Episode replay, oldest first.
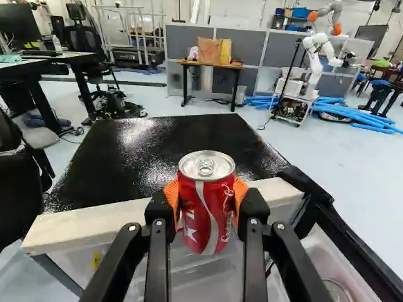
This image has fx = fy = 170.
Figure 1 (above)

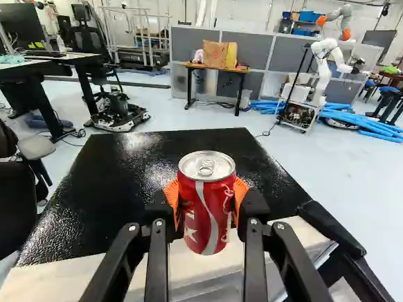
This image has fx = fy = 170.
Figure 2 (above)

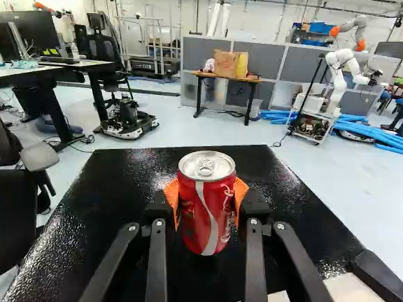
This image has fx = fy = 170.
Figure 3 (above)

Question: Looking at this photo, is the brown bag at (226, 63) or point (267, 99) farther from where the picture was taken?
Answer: point (267, 99)

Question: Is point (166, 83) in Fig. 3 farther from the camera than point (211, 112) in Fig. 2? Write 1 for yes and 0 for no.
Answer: 1

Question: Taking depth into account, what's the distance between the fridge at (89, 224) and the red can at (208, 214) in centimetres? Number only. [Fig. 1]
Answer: 17.4

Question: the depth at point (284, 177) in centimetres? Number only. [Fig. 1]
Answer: 32.2

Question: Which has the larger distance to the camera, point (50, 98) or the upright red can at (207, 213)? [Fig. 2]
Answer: point (50, 98)

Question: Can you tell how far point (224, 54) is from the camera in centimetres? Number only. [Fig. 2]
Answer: 218.0

